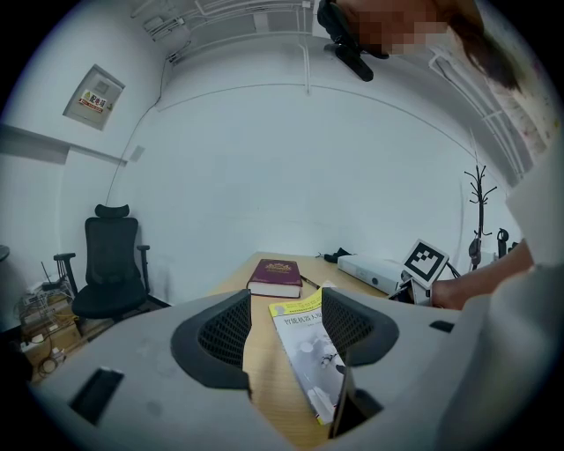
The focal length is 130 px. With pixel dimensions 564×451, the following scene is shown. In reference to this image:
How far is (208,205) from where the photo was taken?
2.856 ft

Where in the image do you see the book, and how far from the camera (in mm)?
(304, 348), 171 mm

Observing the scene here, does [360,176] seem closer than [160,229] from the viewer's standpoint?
Yes

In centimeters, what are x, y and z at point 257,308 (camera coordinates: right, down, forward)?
(-6.5, 20.7, 29.2)

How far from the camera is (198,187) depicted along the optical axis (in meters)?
0.87

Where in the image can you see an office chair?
[110, 273]

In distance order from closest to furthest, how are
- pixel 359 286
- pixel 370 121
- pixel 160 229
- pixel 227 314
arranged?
pixel 227 314 < pixel 359 286 < pixel 370 121 < pixel 160 229

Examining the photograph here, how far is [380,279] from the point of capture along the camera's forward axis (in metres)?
0.39

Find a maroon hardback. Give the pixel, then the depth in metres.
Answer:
(276,277), 0.394 metres

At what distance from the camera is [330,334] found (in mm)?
76

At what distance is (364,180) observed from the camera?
81.9 cm

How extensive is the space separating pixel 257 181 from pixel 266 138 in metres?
0.32

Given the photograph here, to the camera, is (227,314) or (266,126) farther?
(266,126)

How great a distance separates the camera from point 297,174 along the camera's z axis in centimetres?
83.6

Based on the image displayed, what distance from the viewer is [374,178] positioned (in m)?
0.81

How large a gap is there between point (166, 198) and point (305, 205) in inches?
44.22

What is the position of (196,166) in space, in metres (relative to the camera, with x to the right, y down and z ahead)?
(-0.674, -0.450, 0.863)

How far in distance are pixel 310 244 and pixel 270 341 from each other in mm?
691

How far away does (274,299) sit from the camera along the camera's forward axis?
0.34m

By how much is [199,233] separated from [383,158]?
1480mm
